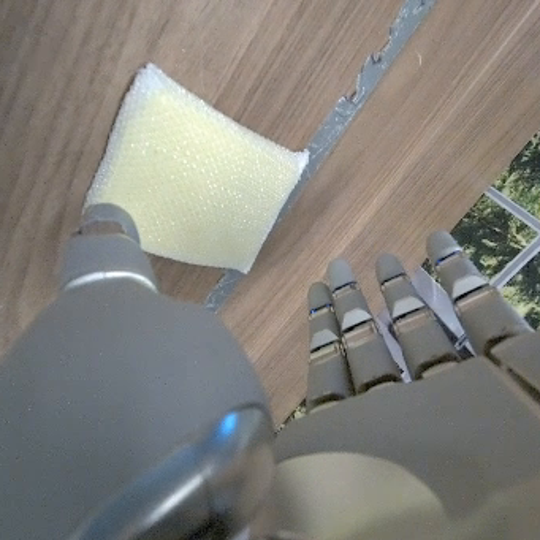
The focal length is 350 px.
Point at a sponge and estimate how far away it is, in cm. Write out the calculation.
Position in the image: (195, 187)
Endpoints: (109, 135), (271, 226)
Span in pixels = √((271 - 109)² + (226 - 135)²) = 186 px
Physical span ≈ 9.5 cm
Distance = focal length · physical span / span in pixels = 350 · 9.5 / 186 = 17.9 cm
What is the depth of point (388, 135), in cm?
25.7
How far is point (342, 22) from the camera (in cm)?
18.1
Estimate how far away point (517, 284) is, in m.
0.378
